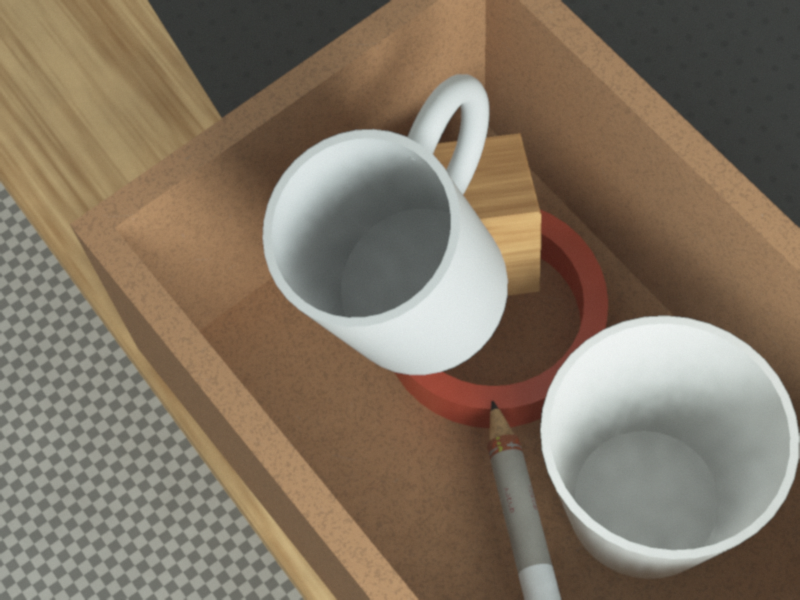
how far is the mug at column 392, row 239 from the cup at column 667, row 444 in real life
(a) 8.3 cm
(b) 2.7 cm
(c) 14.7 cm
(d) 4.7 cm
c
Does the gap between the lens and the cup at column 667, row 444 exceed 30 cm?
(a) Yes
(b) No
a
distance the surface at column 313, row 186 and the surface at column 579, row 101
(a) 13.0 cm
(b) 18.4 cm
a
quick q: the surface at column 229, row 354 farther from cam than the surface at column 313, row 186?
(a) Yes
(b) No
a
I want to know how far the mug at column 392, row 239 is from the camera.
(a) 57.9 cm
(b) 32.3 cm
a
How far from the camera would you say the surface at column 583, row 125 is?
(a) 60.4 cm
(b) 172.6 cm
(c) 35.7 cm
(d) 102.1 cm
a
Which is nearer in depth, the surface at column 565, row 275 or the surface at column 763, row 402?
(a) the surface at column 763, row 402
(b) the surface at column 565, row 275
a
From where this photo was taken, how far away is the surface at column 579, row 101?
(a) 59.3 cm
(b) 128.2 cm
a
